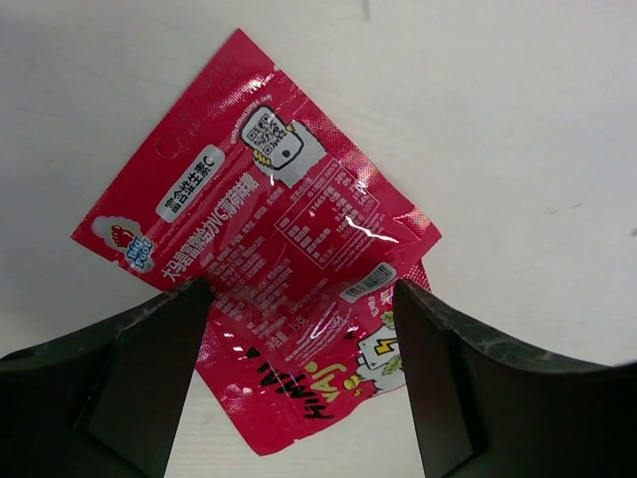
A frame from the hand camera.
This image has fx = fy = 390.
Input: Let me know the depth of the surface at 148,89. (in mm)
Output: 120 mm
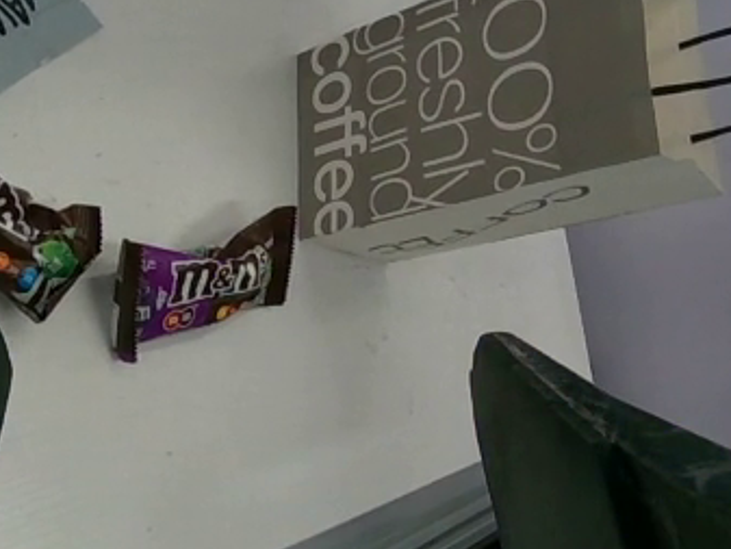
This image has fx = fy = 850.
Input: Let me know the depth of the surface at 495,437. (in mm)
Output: 139 mm
